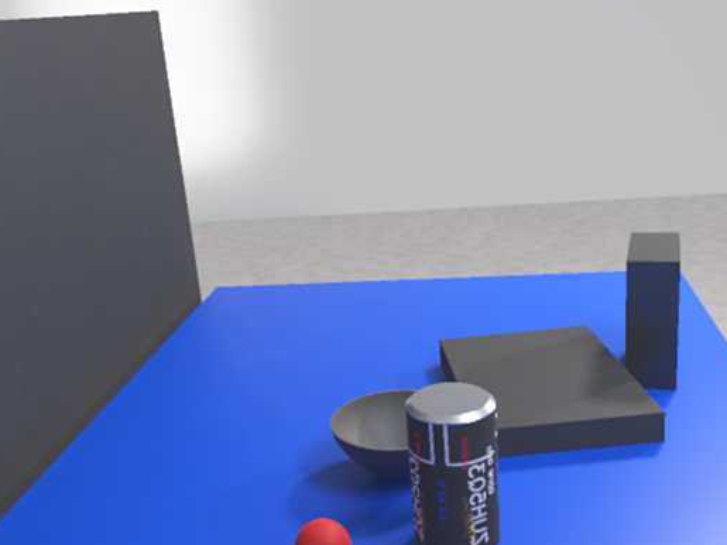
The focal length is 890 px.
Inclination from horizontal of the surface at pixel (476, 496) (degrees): 90
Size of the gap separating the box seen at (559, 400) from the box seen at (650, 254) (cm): 0.5
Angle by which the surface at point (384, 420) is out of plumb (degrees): 37
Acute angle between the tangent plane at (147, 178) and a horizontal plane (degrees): 90
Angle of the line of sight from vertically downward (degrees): 73
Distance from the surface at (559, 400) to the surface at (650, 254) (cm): 18.1
